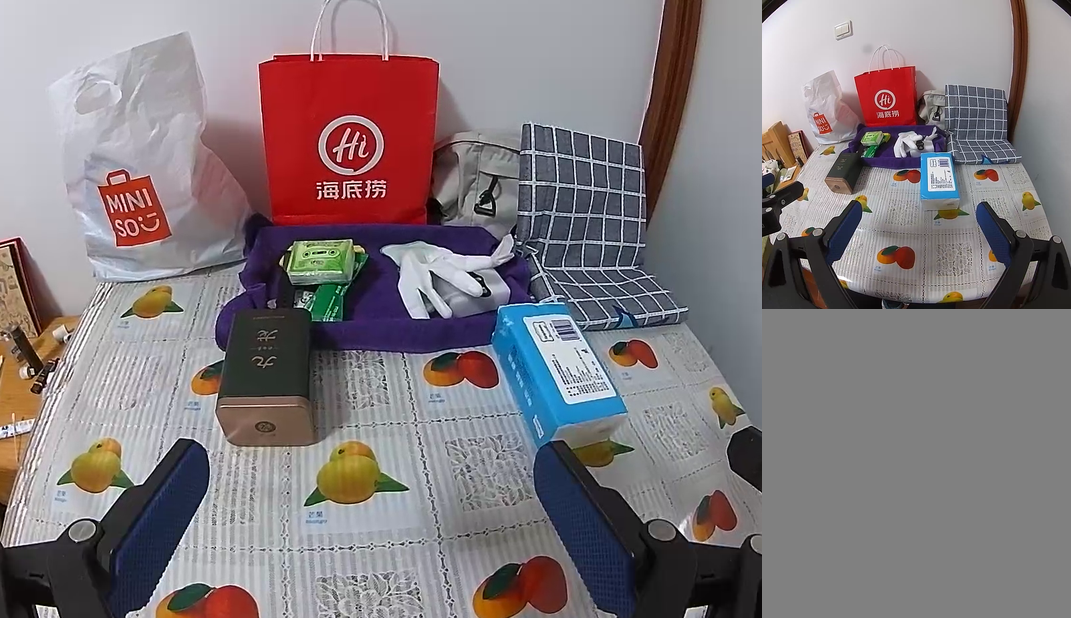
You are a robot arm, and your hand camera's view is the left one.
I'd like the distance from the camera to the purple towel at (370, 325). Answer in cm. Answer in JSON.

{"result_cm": 43.3}

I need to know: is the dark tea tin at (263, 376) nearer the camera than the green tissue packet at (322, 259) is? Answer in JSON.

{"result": true}

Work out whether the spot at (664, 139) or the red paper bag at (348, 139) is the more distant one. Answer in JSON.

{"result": "spot at (664, 139)"}

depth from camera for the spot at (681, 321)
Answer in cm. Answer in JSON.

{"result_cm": 52.7}

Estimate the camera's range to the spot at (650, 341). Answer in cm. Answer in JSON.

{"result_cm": 49.3}

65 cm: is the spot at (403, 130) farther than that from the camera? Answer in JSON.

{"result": false}

